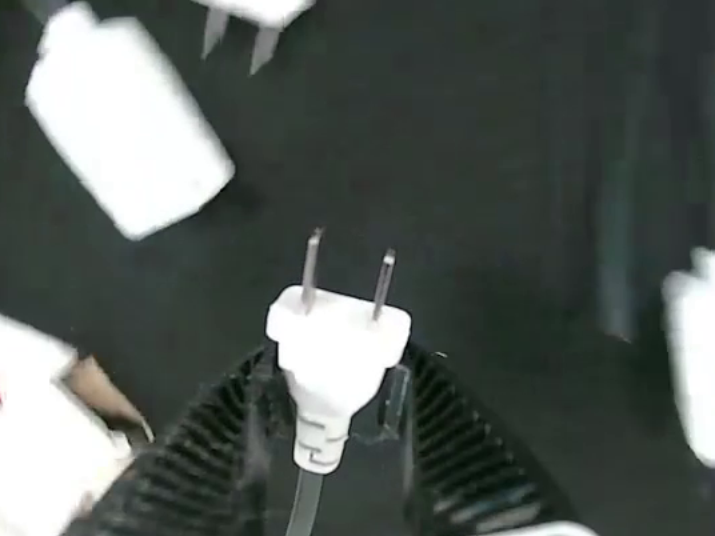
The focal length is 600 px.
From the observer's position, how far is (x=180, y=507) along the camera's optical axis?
0.086m

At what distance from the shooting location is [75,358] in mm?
231

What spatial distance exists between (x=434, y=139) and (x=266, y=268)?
6.9 centimetres

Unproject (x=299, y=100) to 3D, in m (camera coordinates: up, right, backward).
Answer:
(0.046, -0.016, -0.168)

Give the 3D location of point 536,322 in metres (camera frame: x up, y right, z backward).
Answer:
(-0.017, 0.057, -0.191)

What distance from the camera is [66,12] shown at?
165mm

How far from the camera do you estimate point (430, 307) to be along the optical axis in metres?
0.194

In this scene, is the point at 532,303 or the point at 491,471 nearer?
the point at 491,471

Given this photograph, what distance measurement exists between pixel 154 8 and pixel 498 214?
0.109m

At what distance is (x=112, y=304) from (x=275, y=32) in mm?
113

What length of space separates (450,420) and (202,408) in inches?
1.71

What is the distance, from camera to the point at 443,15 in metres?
0.151

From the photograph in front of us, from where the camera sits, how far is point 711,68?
0.147 meters

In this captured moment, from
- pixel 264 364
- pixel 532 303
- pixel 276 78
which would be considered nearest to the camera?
pixel 264 364

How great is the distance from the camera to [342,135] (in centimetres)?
17.1

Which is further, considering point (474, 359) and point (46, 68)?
point (474, 359)

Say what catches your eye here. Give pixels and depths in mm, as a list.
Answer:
- white two-prong plug [338,335]: 118 mm
- socket block [123,115]: 168 mm

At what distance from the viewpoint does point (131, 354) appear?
22.6cm
